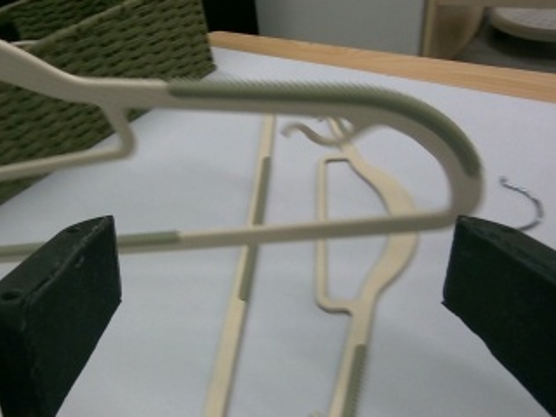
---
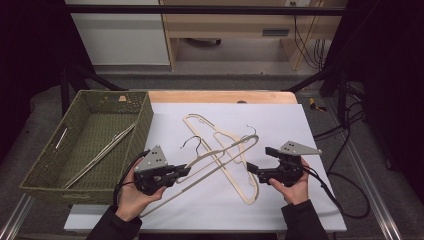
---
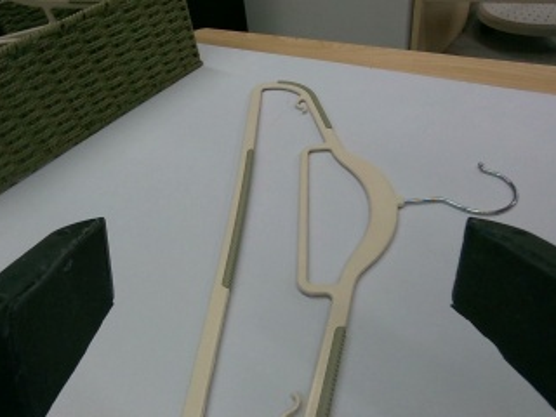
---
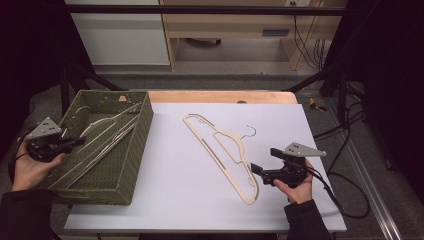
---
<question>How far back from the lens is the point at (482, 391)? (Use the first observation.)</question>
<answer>~19.3 centimetres</answer>
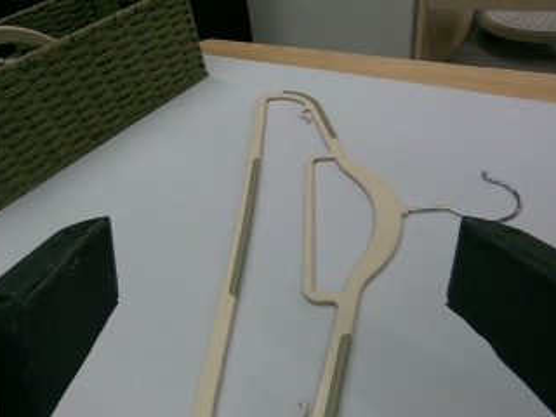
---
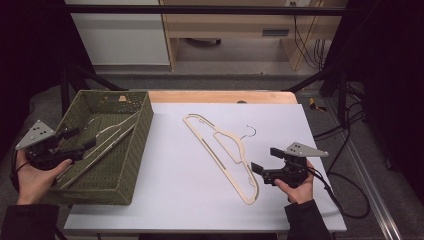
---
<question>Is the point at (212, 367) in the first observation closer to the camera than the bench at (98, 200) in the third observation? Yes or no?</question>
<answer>yes</answer>
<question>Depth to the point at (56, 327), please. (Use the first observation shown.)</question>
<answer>~6.5 centimetres</answer>
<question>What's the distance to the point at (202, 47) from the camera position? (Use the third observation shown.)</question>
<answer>~57.1 centimetres</answer>
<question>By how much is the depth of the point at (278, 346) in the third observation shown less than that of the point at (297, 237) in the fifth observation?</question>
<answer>6.8 centimetres</answer>
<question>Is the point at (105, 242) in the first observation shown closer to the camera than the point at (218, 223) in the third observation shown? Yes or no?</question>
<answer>yes</answer>
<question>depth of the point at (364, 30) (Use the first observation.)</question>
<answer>~151.3 centimetres</answer>
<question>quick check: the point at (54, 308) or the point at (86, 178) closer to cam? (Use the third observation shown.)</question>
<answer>the point at (54, 308)</answer>
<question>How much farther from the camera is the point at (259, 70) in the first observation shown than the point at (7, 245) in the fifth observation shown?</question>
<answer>16.7 centimetres</answer>
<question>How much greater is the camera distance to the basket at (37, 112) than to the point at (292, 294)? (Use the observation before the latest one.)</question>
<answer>~11.9 centimetres</answer>
